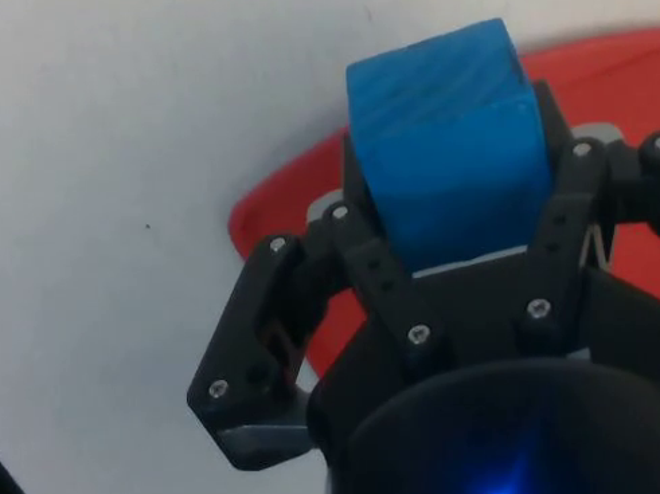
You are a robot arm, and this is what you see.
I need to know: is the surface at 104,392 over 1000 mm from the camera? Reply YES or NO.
NO
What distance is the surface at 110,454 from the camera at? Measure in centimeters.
56.2 cm
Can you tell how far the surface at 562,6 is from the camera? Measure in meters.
0.373 m
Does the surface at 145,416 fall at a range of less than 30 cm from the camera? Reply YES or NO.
NO
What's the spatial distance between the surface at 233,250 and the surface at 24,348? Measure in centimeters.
15.4 cm
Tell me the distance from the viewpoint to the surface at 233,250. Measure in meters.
0.458 m
